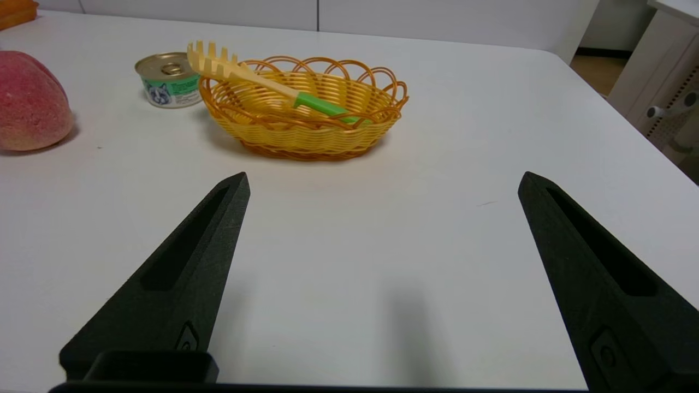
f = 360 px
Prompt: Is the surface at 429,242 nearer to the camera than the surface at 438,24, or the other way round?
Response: the surface at 429,242

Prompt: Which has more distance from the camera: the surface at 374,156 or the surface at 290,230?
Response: the surface at 374,156

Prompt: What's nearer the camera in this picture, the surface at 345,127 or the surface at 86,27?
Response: the surface at 345,127

